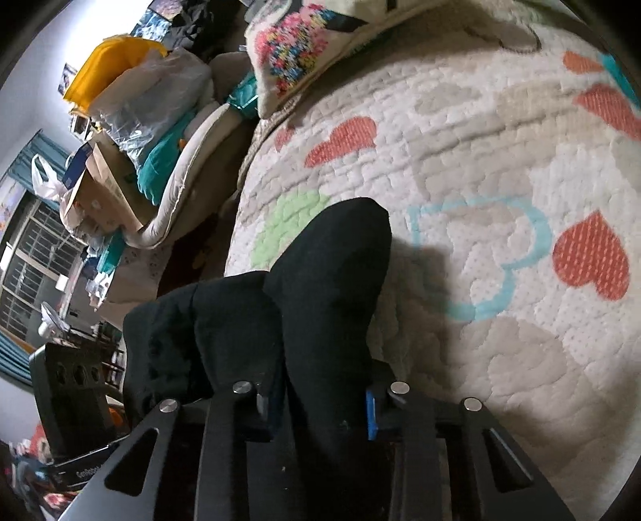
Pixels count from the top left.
Give the pixel coordinates of a quilt. Write 'skip' for anything that's not in the picture.
(501,168)
The point at (281,126) to the point at (237,297), how far? Roughly is fine. Write numbers in words.
Three hundred twelve millimetres
